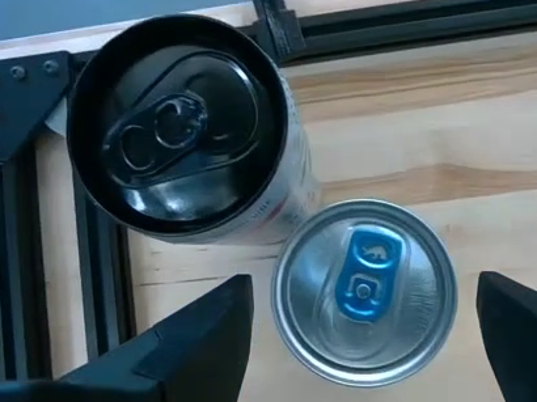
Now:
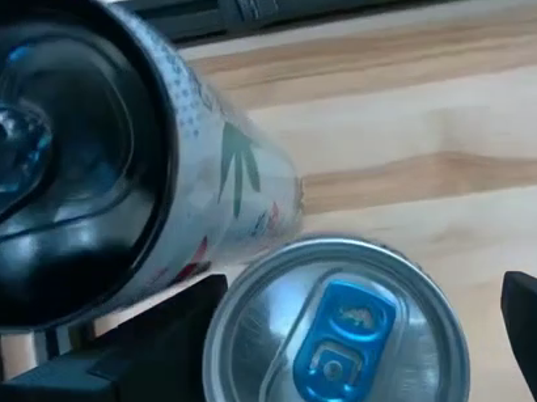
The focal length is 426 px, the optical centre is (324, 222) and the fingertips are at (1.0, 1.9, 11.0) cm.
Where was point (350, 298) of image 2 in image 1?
[371, 239]
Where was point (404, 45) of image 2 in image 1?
[406, 77]
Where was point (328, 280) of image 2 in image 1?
[356, 229]
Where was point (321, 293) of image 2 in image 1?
[352, 238]
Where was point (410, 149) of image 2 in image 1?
[412, 162]
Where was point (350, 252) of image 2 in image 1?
[371, 210]
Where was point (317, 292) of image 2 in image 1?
[349, 237]
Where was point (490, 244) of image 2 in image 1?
[475, 240]
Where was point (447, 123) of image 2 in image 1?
[442, 141]
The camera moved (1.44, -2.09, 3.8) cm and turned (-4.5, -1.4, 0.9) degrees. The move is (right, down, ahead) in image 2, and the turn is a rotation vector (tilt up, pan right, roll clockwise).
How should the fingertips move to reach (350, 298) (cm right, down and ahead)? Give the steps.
Same point in image 1: (371, 239)
Lens distortion: small
With the camera's turn undone = (371, 239) rotated by (4.5, 1.4, -0.9) degrees = (382, 205)
Disparity in y = 205 − 298 = -93 px
Pixels from centre = 205 − 222 = -17 px
Depth = (focal length × move down − pixels from centre × move ahead) ÷ disparity = (426 × (-2.09) − (-17) × 3.8) ÷ (-93) = (-890.34 − (-64.6)) ÷ (-93) = -825.74 ÷ (-93) = 8.9 cm
Right of the camera = (x − centre x) × depth ÷ focal length = (350 − 324) × 8.9 ÷ 426 = 0.5 cm
Down from the camera = (y − centre y) × depth ÷ focal length = (298 − 222) × 8.9 ÷ 426 = 1.6 cm
Offset = (right, down, depth) − fingertips = (0.5, 1.6, 8.9) − (1.0, 1.9, 11.0) = (-0.5, -0.3, -2.1) cm
Is that point where the fingertips would close? maybe
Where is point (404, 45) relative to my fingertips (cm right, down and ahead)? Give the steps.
Same point in image 1: (406, 77)
Lens distortion: small
With the camera's turn undone = (406, 77) rotated by (4.5, 1.4, -0.9) degrees = (417, 36)
Disparity in x = 417 − 404 = 13 px
Pixels from centre = 417 − 324 = 93 px
Depth = (focal length × move right − pixels from centre × move ahead) ÷ disparity = (426 × 1.44 − 93 × 3.8) ÷ 13 = (613.44 − 353.4) ÷ 13 = 260.04 ÷ 13 = 20.0 cm
Right of the camera = (x − centre x) × depth ÷ focal length = (404 − 324) × 20.0 ÷ 426 = 3.8 cm
Down from the camera = (y − centre y) × depth ÷ focal length = (45 − 222) × 20.0 ÷ 426 = -8.3 cm
Offset = (right, down, depth) − fingertips = (3.8, -8.3, 20.0) − (1.0, 1.9, 11.0) = (2.8, -10.2, 9.0) cm
Is that point where the fingertips would close? no
